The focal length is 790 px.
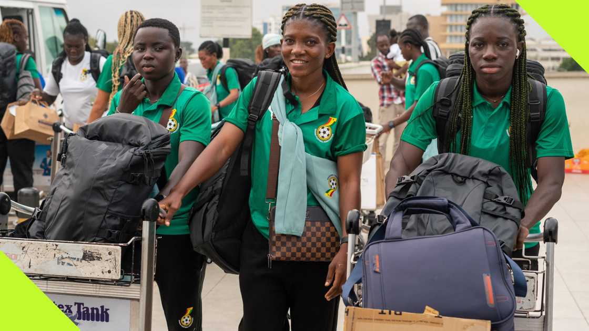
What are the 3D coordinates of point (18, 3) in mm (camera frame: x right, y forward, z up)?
(-4982, 14242, 2915)

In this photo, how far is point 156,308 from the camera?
20.0ft

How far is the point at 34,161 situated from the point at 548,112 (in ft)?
26.0

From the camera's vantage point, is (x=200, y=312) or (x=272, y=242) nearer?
(x=272, y=242)

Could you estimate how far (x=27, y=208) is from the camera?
12.6 feet

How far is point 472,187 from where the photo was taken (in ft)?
9.78

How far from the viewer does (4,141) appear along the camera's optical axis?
904 cm

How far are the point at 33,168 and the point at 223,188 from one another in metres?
6.97

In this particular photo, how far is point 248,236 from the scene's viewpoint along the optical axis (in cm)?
354

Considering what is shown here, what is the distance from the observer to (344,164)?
3.43 m

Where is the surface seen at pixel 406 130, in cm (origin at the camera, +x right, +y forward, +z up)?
(48, 338, 15)

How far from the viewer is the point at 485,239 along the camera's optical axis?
2.56 m

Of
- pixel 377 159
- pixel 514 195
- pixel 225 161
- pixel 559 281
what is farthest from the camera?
pixel 377 159

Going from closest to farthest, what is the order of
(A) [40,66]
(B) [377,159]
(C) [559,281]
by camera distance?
1. (C) [559,281]
2. (B) [377,159]
3. (A) [40,66]

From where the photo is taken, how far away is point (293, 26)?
135 inches

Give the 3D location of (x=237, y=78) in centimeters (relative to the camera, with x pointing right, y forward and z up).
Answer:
(-69, 959, 106)

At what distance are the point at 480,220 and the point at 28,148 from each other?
7189 mm

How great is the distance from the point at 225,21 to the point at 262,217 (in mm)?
10282

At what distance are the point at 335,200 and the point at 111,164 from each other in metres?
0.96

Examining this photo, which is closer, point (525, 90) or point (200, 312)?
point (525, 90)

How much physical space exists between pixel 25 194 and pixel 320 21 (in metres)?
2.47

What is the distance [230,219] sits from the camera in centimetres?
352

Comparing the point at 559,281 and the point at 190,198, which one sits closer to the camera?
the point at 190,198
